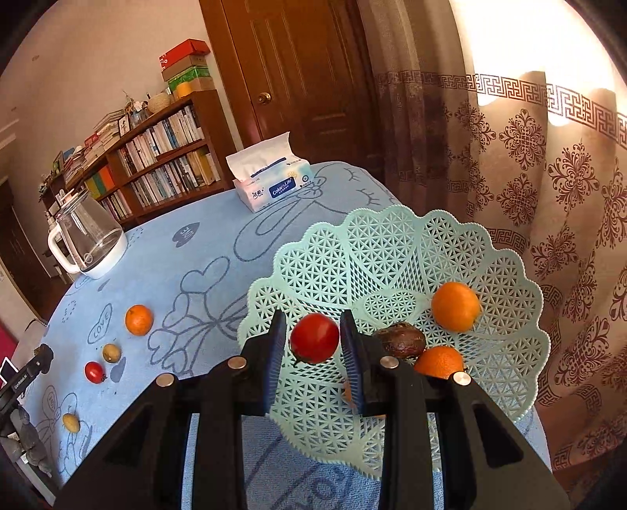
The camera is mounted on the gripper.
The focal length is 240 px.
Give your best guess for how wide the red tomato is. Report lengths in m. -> Around 0.02 metres.
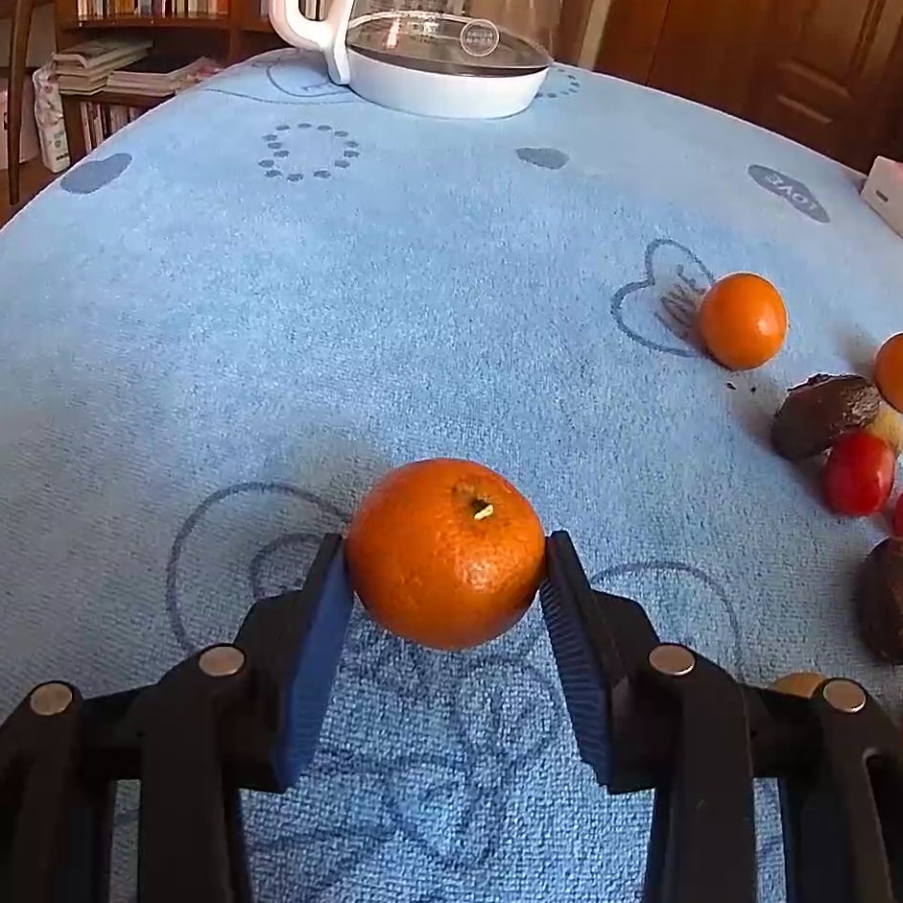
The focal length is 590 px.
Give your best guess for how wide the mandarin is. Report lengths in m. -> Around 0.04 metres.
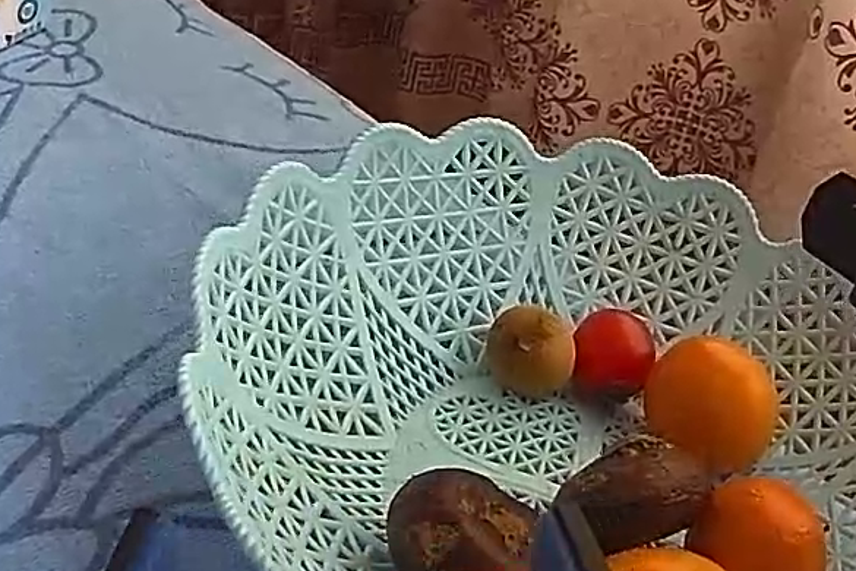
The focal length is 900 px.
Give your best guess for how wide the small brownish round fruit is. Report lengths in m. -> Around 0.03 metres.
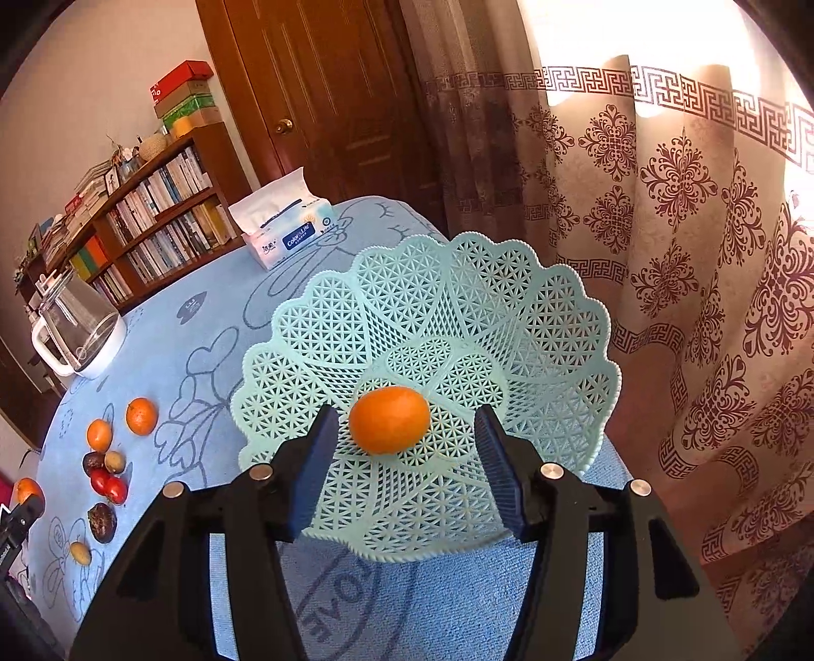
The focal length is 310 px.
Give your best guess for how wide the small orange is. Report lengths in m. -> Around 0.04 metres.
